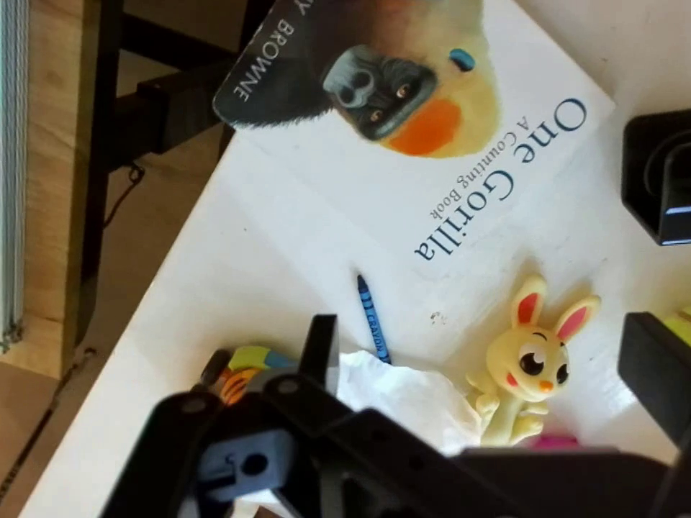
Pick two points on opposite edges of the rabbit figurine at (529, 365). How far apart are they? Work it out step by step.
True size: about 5.6 cm
Endpoints: (489, 344), (565, 384)
Size in pixels = sqrt((565 - 489)^2 + (384 - 344)^2) = 86 px
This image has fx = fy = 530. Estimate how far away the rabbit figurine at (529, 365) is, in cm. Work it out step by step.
Distance = focal length * true size / size in pixels = 530 * 5.6 / 86 = 34.5 cm
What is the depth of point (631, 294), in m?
0.366
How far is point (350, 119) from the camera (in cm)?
31.6
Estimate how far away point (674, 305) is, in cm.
36.6
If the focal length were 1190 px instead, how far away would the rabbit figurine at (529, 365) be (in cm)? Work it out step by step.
Distance = focal length * true size / size in pixels = 1190 * 5.6 / 86 = 77.5 cm
